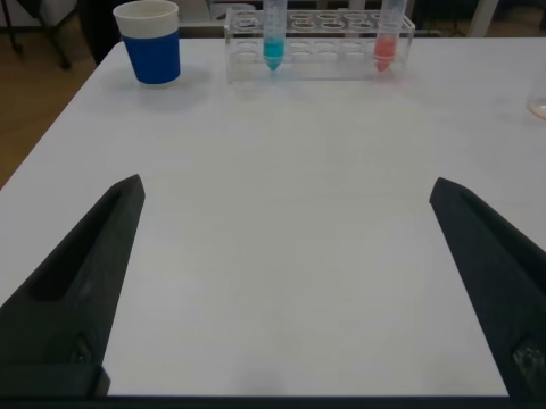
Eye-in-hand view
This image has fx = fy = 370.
- What's the distance to the point at column 436, row 47 from the camera position? Round it.
- It's 0.60 meters away.
- If I'm looking through this camera, how far away is the point at column 329, row 126? Round it.
- Roughly 0.42 meters.
- Estimate how far from the lens the point at column 120, row 131 is. Round it.
- That's 0.41 meters.
